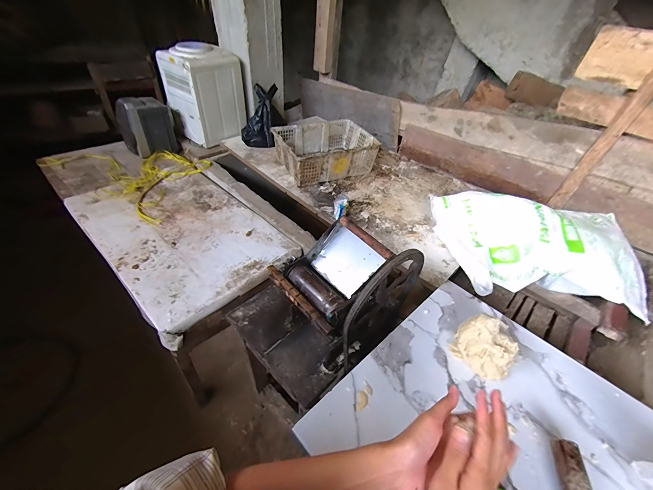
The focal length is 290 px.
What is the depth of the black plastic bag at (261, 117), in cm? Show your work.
Edge pixels: (258, 83), (254, 147)
True span ≈ 35.5 cm
Apparent span = sqrt((258 - 254)^2 + (147 - 83)^2) = 64 px
Distance from the camera = focal length * true span / apparent span = 290 * 35.5 / 64 = 160.9 cm
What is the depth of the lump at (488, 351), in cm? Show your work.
Edge pixels: (461, 323), (511, 365)
True span ≈ 12.4 cm
Apparent span = sqrt((511 - 461)^2 + (365 - 323)^2) = 65 px
Distance from the camera = focal length * true span / apparent span = 290 * 12.4 / 65 = 55.3 cm
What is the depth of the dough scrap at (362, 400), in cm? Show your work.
Edge pixels: (363, 390), (360, 410)
True span ≈ 3.6 cm
Apparent span = sqrt((363 - 360)^2 + (410 - 390)^2) = 20 px
Distance from the camera = focal length * true span / apparent span = 290 * 3.6 / 20 = 52.2 cm
